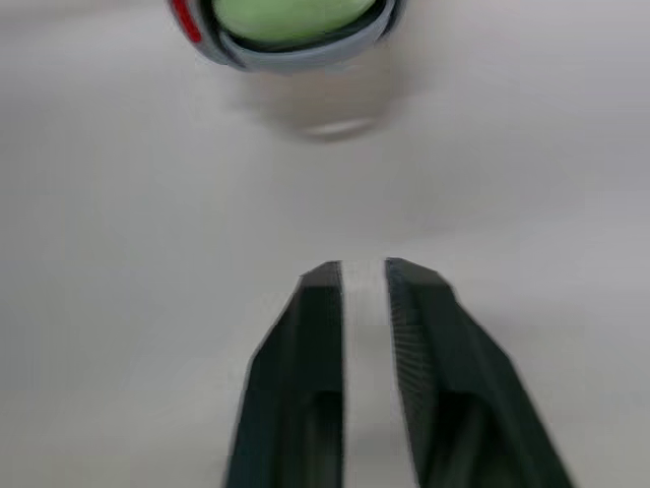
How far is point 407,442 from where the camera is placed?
71 mm

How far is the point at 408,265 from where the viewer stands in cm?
8.4

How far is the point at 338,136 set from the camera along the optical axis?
13.0cm

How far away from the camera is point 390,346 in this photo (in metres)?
0.078

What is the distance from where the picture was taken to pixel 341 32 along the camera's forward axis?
3.89 inches

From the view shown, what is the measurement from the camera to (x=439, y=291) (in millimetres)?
72

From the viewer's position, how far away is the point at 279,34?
0.323ft

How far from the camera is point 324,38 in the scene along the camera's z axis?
9.9 cm

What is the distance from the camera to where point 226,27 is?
0.102m
